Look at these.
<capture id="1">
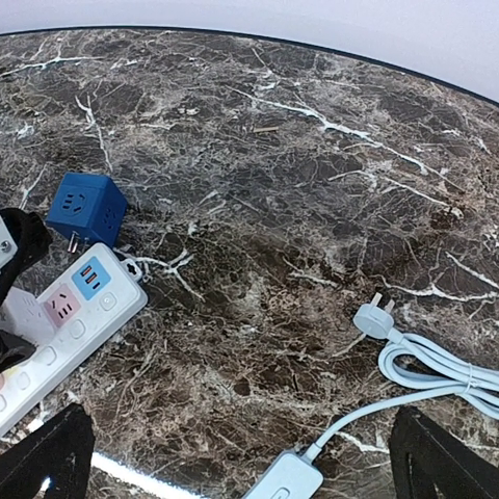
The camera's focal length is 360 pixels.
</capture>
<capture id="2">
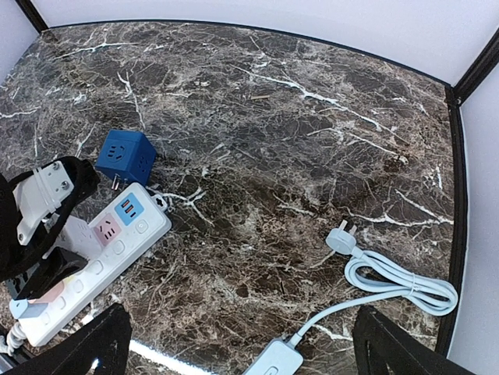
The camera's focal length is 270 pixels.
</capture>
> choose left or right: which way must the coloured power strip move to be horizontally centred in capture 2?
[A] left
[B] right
[B] right
